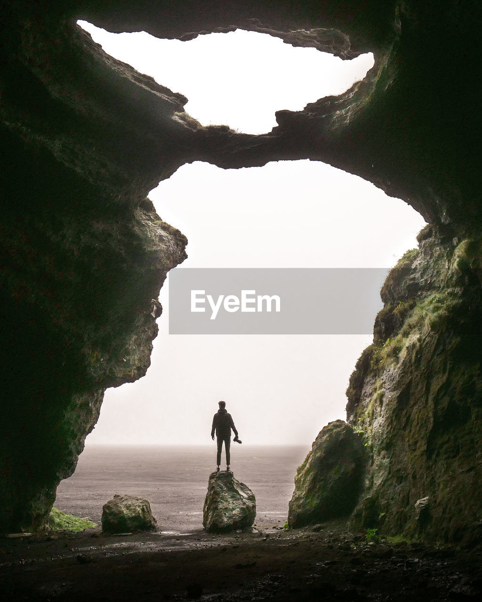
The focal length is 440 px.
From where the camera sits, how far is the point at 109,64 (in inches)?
482

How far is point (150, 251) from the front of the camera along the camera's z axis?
50.6 feet

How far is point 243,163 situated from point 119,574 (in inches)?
485

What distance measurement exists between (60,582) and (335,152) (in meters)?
13.2

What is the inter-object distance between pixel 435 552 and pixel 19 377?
1158 cm

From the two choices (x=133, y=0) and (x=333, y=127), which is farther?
(x=333, y=127)

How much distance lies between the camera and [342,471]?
42.1 feet

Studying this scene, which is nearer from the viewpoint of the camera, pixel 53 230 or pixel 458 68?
pixel 458 68

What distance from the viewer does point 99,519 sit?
60.2 feet

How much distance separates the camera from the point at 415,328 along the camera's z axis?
12844 mm

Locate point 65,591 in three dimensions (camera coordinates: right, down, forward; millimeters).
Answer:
(-2779, 4607, 6953)

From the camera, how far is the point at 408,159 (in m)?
12.9

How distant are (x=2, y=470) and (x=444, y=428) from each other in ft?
40.8

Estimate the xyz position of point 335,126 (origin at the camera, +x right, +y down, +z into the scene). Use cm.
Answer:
(289, -532, 1334)

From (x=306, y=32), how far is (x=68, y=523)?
761 inches

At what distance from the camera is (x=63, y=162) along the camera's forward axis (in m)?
12.0

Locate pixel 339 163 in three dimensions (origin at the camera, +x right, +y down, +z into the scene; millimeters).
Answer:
(3326, -4628, 14797)

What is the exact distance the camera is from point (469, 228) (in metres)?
11.9

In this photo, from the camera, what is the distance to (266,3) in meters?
11.4

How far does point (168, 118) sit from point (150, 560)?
1189 cm
